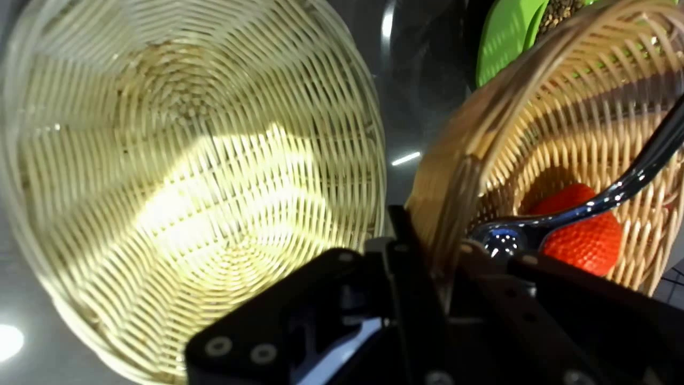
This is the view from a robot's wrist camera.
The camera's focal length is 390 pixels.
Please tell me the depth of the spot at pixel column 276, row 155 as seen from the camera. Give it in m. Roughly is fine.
Roughly 0.26m
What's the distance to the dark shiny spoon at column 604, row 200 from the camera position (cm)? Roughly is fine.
Roughly 17cm
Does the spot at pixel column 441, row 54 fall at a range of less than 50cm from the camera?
Yes
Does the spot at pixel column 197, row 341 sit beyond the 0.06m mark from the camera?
Yes
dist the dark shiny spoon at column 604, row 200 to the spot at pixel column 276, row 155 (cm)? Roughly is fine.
Roughly 18cm
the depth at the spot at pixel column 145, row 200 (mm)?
Roughly 229mm
